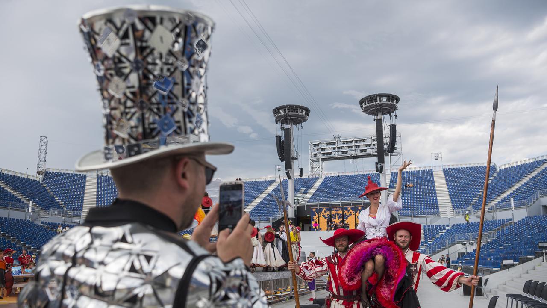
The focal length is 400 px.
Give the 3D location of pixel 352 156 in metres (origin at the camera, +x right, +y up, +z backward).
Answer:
(6.39, -0.19, -32.22)

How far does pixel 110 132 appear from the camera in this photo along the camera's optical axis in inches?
41.5

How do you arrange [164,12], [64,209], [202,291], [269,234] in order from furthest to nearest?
[64,209], [269,234], [164,12], [202,291]

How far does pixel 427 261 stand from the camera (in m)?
4.03

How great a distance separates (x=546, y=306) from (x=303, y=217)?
2281cm

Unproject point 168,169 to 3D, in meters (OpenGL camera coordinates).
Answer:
(-0.27, -0.04, -1.02)

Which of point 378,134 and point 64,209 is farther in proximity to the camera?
point 64,209

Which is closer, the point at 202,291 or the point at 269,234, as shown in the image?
the point at 202,291

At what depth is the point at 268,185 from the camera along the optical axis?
125 ft

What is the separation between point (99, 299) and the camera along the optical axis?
2.82 feet

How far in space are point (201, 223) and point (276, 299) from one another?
930cm

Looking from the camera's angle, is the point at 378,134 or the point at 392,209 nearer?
the point at 392,209

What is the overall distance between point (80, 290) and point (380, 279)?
3.45 meters

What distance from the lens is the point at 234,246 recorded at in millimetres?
1064

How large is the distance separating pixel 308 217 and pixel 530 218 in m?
14.2

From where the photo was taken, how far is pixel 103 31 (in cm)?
103

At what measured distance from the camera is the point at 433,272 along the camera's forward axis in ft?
12.7

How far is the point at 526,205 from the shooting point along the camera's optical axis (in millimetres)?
20578

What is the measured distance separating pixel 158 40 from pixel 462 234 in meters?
20.9

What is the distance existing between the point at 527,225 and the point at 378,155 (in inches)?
285

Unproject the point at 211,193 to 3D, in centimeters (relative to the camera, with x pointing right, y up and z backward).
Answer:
(-67, -43, -428)

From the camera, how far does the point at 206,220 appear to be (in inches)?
53.2

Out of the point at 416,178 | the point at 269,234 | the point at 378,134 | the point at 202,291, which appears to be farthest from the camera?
the point at 416,178
